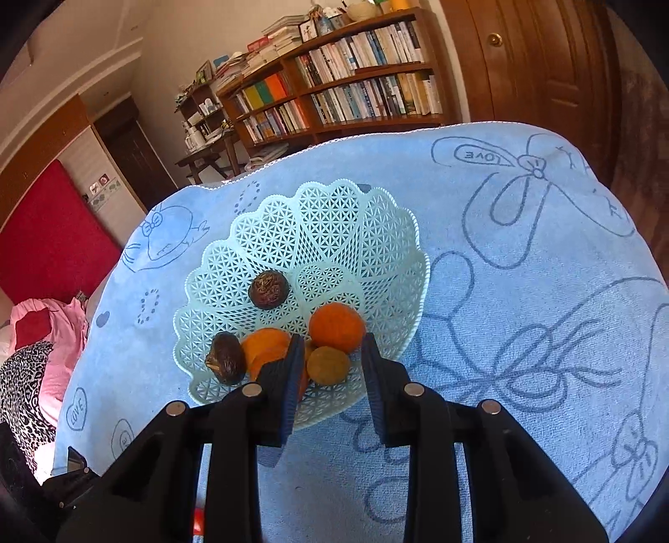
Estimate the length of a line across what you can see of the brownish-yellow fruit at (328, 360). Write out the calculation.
Real size ≈ 2.5 cm
Endpoints: (328, 346), (328, 386)
Size in the image = 386 - 346 = 40 px
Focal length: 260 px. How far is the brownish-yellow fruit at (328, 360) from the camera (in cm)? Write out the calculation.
Distance from the camera = focal length · real size / size in the image = 260 · 2.5 / 40 = 16.2 cm
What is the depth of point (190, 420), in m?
0.064
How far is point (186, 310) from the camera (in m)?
0.210
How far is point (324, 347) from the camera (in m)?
0.157
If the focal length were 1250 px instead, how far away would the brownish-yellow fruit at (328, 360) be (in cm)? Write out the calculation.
Distance from the camera = focal length · real size / size in the image = 1250 · 2.5 / 40 = 78.1 cm
